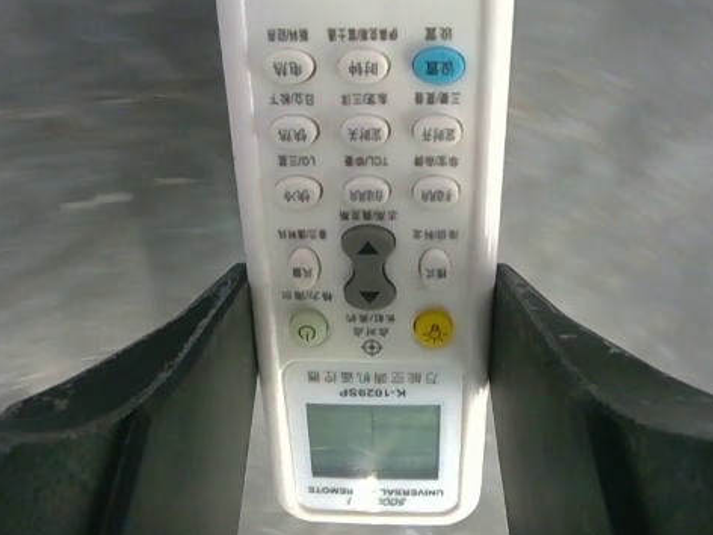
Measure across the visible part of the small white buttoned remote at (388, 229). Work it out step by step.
Physical size ≈ 4.7 cm
Edge pixels: (243, 229), (497, 229)
Size in the image = 497 - 243 = 254 px
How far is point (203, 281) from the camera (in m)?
0.176
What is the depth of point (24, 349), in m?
0.160
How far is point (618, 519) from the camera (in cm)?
6.7
